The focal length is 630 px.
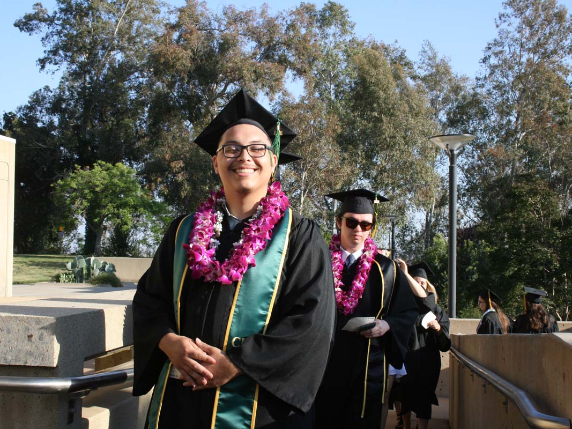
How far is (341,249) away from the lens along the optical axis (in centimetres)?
470

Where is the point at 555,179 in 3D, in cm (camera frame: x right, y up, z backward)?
(1355, 174, -3196)

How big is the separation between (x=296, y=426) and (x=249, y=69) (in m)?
30.9

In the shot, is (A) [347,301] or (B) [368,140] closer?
(A) [347,301]

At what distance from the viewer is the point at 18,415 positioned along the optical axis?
2837mm

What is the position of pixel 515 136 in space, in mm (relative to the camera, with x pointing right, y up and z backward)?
(12698, 4308, -35085)

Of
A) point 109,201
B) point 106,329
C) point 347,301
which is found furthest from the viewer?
point 109,201

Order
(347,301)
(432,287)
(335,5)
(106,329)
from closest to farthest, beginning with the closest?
(106,329) → (347,301) → (432,287) → (335,5)

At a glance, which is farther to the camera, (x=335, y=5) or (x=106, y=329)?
(x=335, y=5)

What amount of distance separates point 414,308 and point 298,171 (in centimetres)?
2779

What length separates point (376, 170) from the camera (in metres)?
33.8

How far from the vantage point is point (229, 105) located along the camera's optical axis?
3.02 m

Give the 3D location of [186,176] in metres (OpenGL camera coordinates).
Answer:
(-5.16, 1.97, -32.68)

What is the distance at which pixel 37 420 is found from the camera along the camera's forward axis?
282 centimetres

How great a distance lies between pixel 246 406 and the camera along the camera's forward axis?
2.52m

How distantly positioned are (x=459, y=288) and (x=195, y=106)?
16962 mm

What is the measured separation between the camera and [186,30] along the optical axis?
3343 centimetres

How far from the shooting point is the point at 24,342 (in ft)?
8.99

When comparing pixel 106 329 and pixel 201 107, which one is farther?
pixel 201 107

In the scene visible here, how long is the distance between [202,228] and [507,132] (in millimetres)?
35463

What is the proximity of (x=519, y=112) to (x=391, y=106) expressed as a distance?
7.44 metres

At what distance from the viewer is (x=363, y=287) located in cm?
442

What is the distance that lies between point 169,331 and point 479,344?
3.95m
